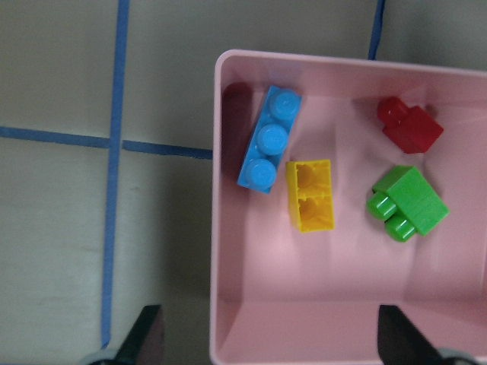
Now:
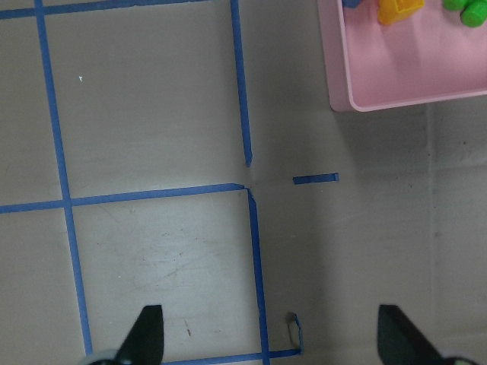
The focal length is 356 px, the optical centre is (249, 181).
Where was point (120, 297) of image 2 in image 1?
out of view
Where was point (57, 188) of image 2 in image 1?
out of view
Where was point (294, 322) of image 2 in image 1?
out of view
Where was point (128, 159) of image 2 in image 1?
out of view
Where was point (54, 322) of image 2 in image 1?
out of view
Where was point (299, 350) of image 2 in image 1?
out of view
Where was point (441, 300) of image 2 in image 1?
out of view
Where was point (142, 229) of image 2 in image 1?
out of view
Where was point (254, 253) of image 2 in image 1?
out of view
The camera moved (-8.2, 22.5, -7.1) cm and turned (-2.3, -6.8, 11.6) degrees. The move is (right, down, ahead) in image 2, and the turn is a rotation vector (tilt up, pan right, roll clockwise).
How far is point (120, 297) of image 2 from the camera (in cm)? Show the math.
In image 1: out of view, so can't triangulate
Estimated depth ≈ 48.6 cm
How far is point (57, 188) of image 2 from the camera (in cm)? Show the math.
In image 1: out of view, so can't triangulate
Estimated depth ≈ 45.5 cm
